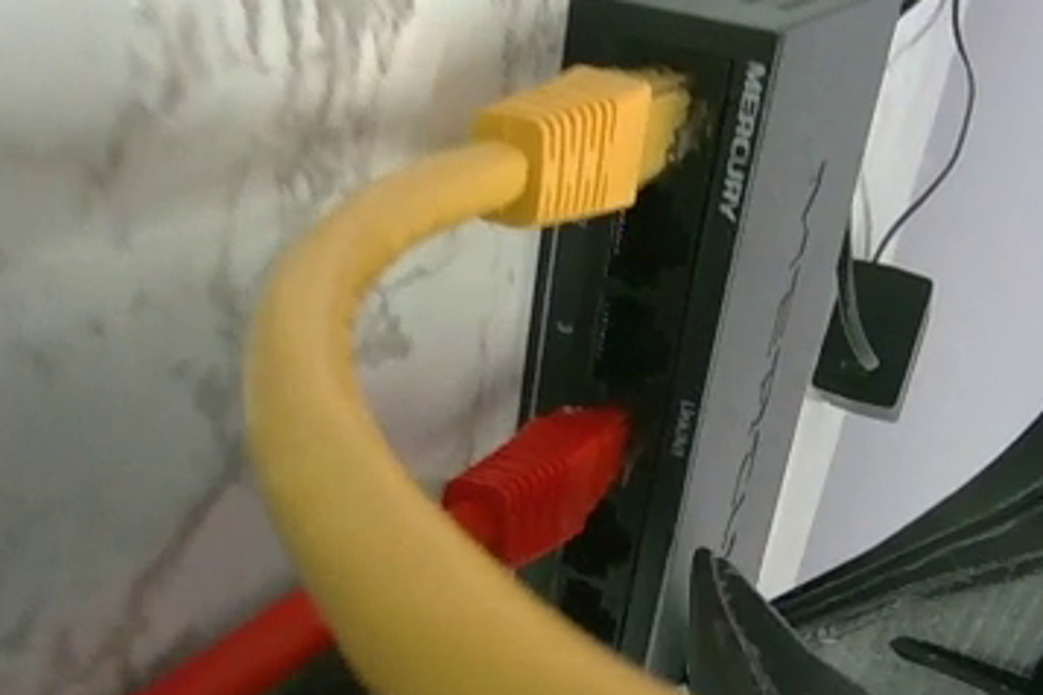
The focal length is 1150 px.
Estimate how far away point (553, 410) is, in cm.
15.5
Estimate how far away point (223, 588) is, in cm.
10.1
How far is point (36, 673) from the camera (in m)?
0.08
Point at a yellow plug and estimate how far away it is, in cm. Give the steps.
Pixel: (594, 132)
Edges: (573, 68), (598, 215)
Apparent span = sqrt((598 - 573)^2 + (215 - 68)^2) = 149 px
True span ≈ 1.5 cm
Distance = focal length * true span / apparent span = 1150 * 1.5 / 149 = 11.6 cm
